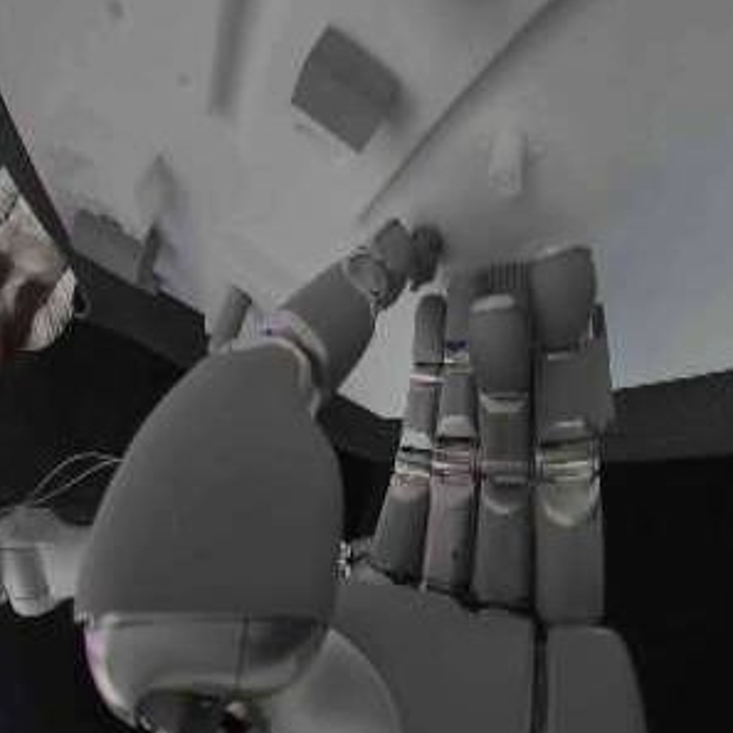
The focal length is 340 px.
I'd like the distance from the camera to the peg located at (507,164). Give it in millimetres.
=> 81 millimetres.
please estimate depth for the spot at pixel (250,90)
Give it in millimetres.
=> 99 millimetres.
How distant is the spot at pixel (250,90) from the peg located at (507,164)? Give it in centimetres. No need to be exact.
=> 9 centimetres.
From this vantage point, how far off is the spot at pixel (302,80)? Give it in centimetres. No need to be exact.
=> 7 centimetres.
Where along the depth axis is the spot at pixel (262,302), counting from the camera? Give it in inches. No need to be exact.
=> 8 inches.
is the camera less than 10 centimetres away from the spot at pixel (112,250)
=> Nope.
